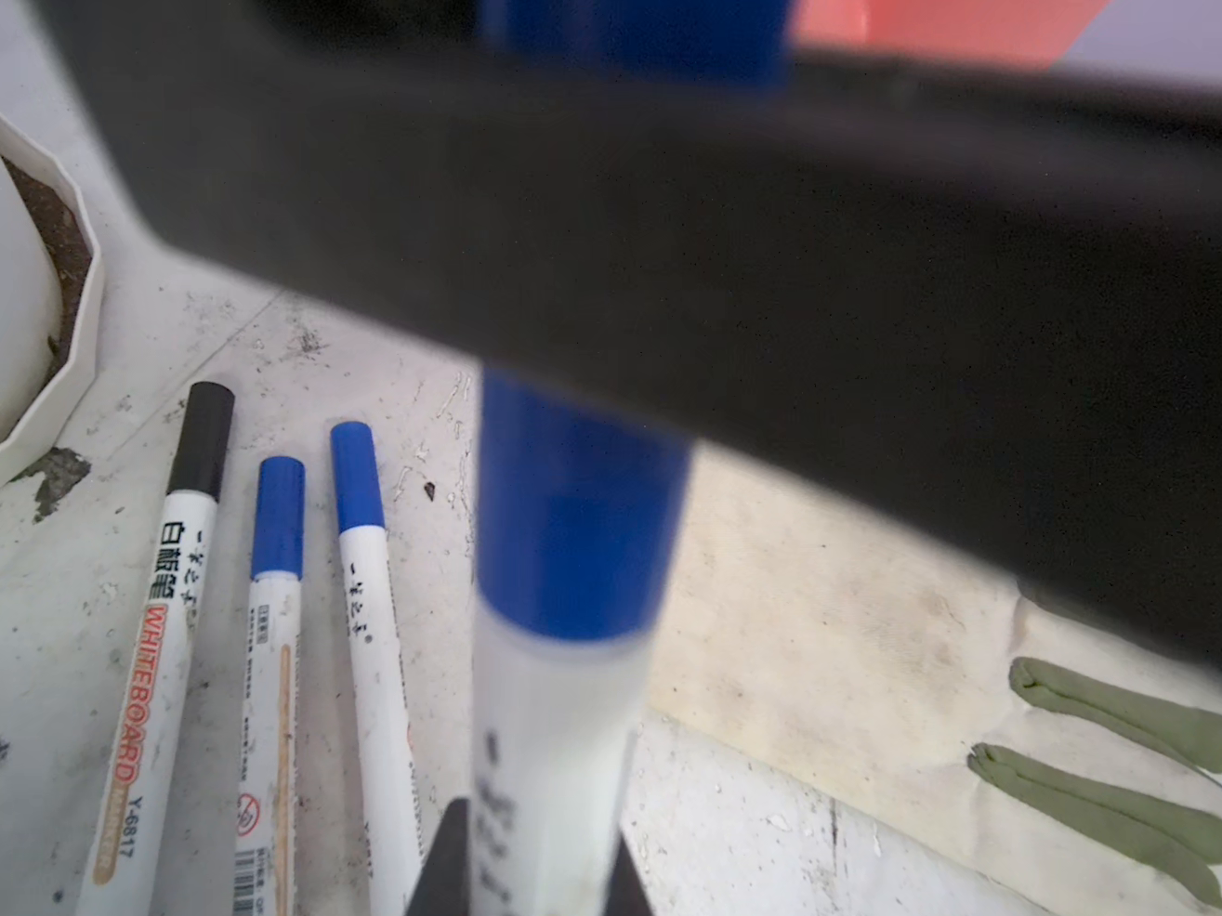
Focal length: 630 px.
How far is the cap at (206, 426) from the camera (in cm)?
18.8
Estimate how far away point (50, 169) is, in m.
0.21
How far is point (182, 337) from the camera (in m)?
0.21
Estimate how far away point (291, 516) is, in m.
0.18
